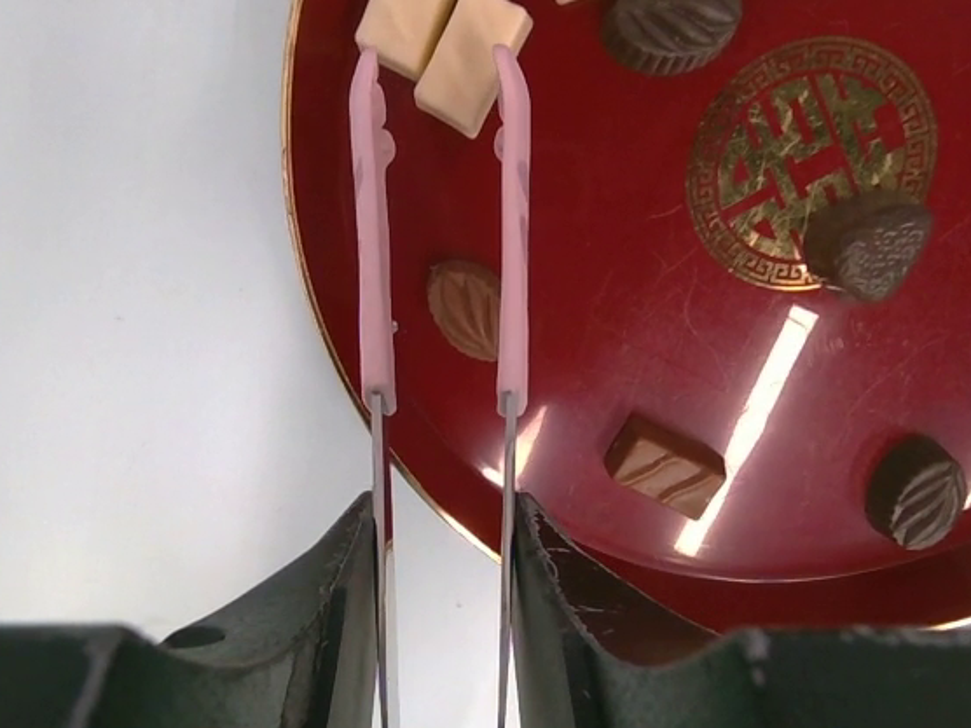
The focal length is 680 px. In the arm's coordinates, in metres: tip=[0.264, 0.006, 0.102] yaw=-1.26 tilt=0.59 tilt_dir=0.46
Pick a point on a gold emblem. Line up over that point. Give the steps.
Gold emblem: pixel (823, 121)
Going straight down, the gripper lands at: (475, 402)
Offset right in the image ~ 0.100 m
Offset up in the image ~ 0.086 m
Image right, in the arm's axes = (cos(yaw), sin(yaw)) = (cos(-1.26), sin(-1.26)) = (0.306, -0.952)
Image up, in the arm's axes = (-sin(yaw), cos(yaw)) = (0.952, 0.306)
Move = offset right * image right + offset up * image up = 0.100 * (0.306, -0.952) + 0.086 * (0.952, 0.306) = (0.112, -0.069) m
New position = tip + move = (0.264, 0.006) + (0.112, -0.069) = (0.376, -0.063) m
Distance to move = sqrt(0.112**2 + (-0.069)**2) = 0.132 m
Lined up before moving (within 0.02 m)? 0.132 >= 0.02, so no
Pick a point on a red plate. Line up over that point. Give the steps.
Red plate: pixel (676, 184)
Going straight down, the gripper lands at: (475, 402)
Offset right in the image ~ 0.060 m
Offset up in the image ~ 0.069 m
Image right, in the arm's axes = (cos(yaw), sin(yaw)) = (cos(-1.26), sin(-1.26)) = (0.306, -0.952)
Image up, in the arm's axes = (-sin(yaw), cos(yaw)) = (0.952, 0.306)
Move = offset right * image right + offset up * image up = 0.060 * (0.306, -0.952) + 0.069 * (0.952, 0.306) = (0.084, -0.036) m
New position = tip + move = (0.264, 0.006) + (0.084, -0.036) = (0.348, -0.030) m
Distance to move = sqrt(0.084**2 + (-0.036)**2) = 0.091 m
Lined up before moving (within 0.02 m)? 0.091 >= 0.02, so no
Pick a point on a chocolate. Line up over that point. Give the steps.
Chocolate: pixel (667, 467)
Going straight down, the gripper lands at: (475, 402)
Offset right in the image ~ 0.062 m
Offset up in the image ~ -0.017 m
Image right, in the arm's axes = (cos(yaw), sin(yaw)) = (cos(-1.26), sin(-1.26)) = (0.306, -0.952)
Image up, in the arm's axes = (-sin(yaw), cos(yaw)) = (0.952, 0.306)
Move = offset right * image right + offset up * image up = 0.062 * (0.306, -0.952) + (-0.017) * (0.952, 0.306) = (0.003, -0.064) m
New position = tip + move = (0.264, 0.006) + (0.003, -0.064) = (0.267, -0.058) m
Distance to move = sqrt(0.003**2 + (-0.064)**2) = 0.064 m
Lined up before moving (within 0.02 m)? 0.064 >= 0.02, so no
